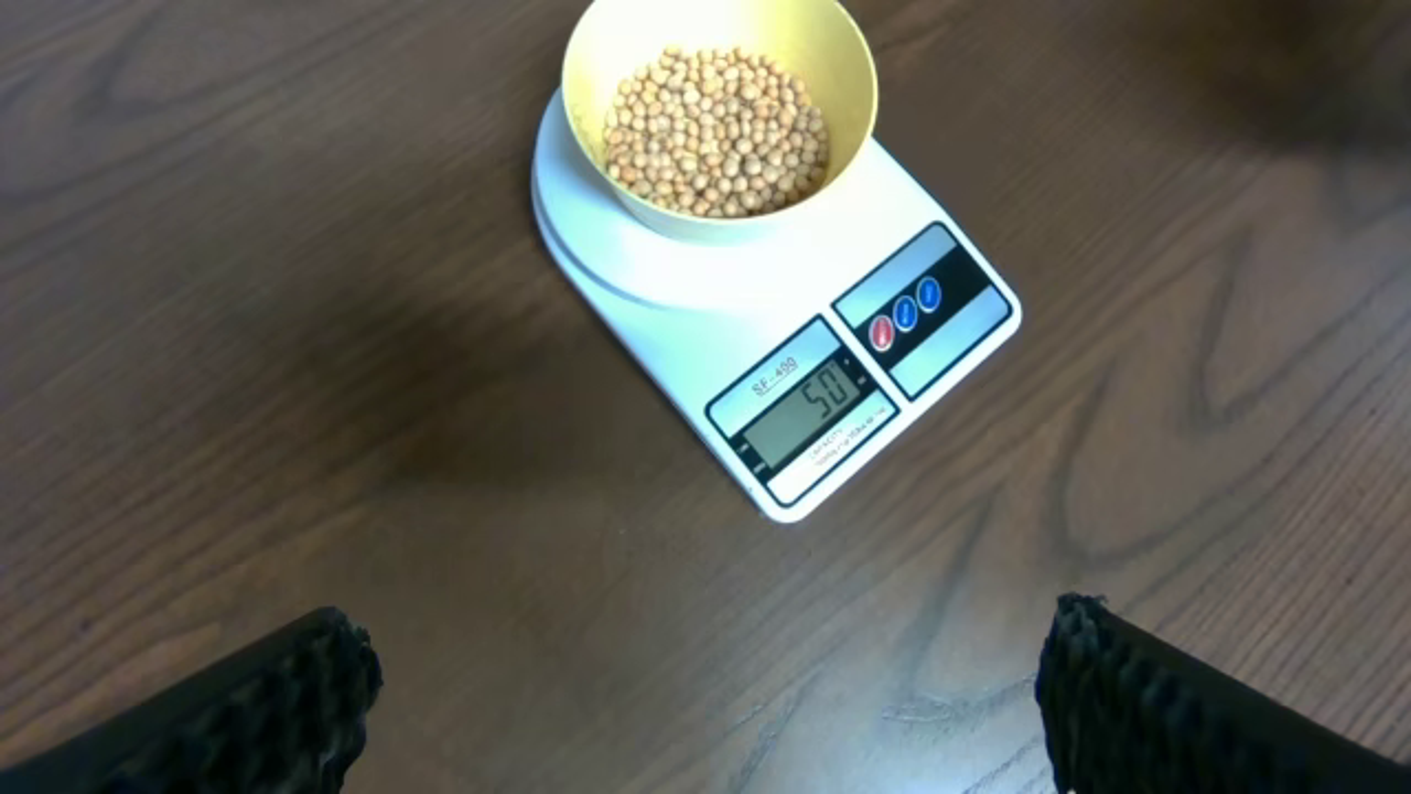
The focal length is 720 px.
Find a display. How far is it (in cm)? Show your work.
Position in the image: (816, 404)
Opposite edges: (759, 451), (847, 378)
Size in pixels = sqrt((847 - 759)^2 + (451 - 378)^2) = 114 px
Physical size ≈ 5.0 cm
Depth = focal length * physical size / size in pixels = 720 * 5.0 / 114 = 31.6 cm
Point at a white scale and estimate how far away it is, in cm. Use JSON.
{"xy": [805, 331], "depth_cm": 31.0}
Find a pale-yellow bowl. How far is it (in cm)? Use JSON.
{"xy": [841, 73], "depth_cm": 28.9}
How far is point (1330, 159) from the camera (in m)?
0.368
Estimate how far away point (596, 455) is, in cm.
31.4
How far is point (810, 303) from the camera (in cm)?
31.2
